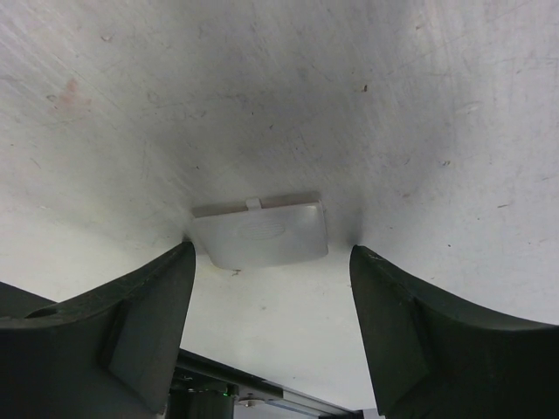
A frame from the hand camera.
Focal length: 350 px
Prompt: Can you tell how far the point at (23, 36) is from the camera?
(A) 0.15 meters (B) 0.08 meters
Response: B

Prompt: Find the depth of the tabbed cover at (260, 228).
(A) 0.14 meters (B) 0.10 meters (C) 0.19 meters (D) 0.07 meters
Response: A

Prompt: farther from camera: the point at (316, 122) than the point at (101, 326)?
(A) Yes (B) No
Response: A

